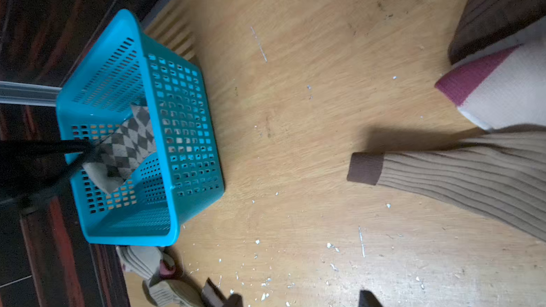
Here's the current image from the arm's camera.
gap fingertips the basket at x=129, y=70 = 42 centimetres
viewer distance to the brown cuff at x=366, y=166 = 21 centimetres
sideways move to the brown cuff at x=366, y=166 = 6 centimetres to the right
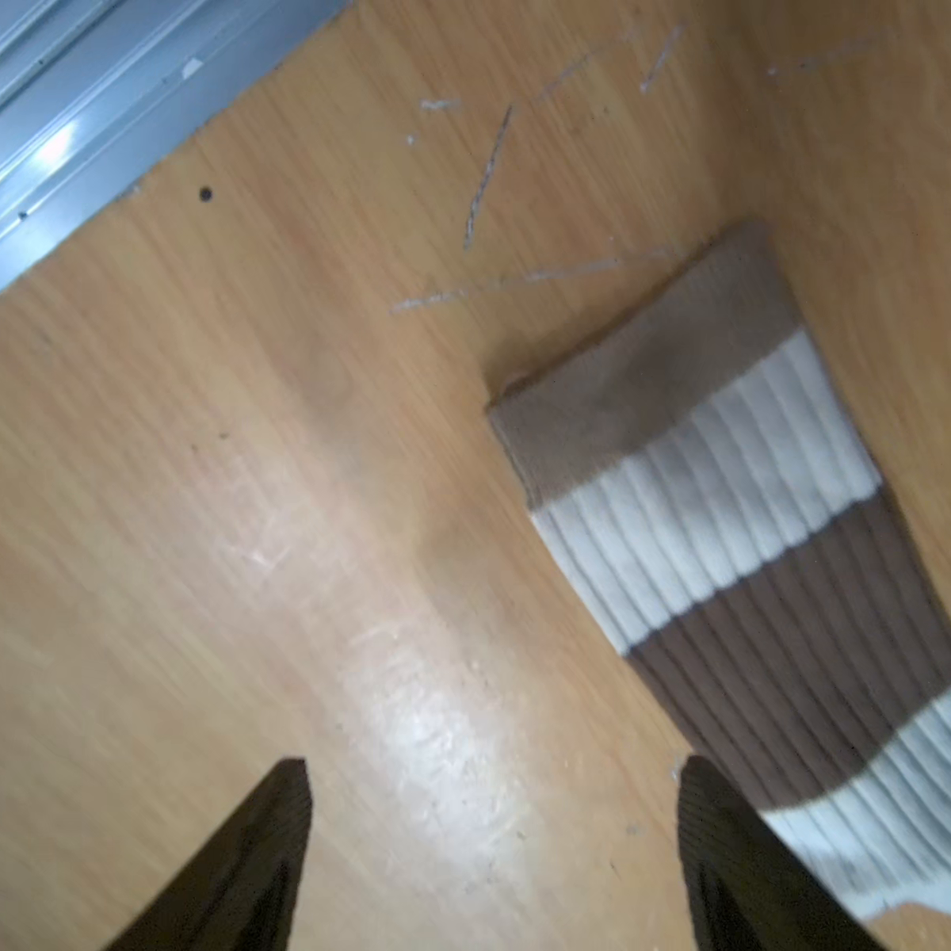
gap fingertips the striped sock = 8 centimetres
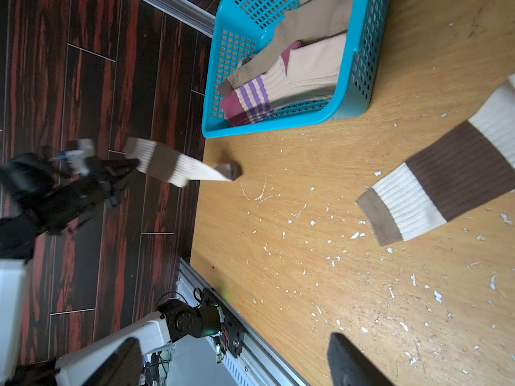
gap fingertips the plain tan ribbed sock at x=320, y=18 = 43 centimetres
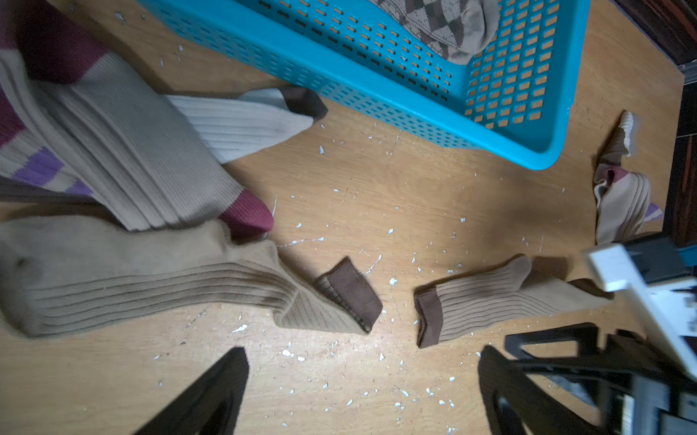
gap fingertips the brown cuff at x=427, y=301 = 22 centimetres
